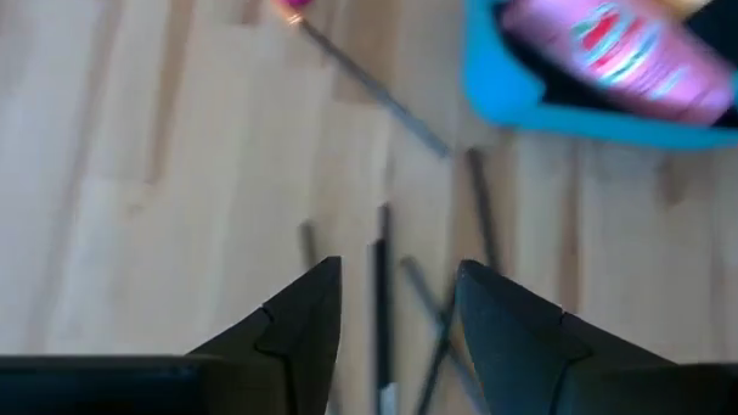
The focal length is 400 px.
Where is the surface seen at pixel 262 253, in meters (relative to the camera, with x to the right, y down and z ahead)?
(-0.063, 0.027, 0.232)

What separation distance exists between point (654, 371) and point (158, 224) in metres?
0.24

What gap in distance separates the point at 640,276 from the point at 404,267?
0.505ft

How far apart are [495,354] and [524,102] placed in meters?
0.16

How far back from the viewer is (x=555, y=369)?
0.06m

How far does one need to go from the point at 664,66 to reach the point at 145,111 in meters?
0.30

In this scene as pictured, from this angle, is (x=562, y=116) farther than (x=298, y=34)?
No

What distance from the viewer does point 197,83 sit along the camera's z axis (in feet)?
0.81

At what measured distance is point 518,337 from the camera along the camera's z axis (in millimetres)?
73

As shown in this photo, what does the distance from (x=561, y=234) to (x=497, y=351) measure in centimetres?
19.5

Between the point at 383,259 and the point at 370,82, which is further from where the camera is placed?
the point at 370,82

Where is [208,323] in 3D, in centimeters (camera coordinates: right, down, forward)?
(-9.2, 6.6, 22.3)

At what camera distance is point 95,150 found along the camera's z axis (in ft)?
0.77

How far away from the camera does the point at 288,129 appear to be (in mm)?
247

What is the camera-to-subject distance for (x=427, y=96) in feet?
0.85

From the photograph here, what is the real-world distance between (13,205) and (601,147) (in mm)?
365

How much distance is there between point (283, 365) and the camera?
5.5cm

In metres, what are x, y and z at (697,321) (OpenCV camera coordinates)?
(0.210, 0.073, 0.248)

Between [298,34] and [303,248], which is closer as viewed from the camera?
[303,248]

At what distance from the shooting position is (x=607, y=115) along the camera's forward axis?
0.21 meters

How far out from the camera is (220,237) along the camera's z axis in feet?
0.76
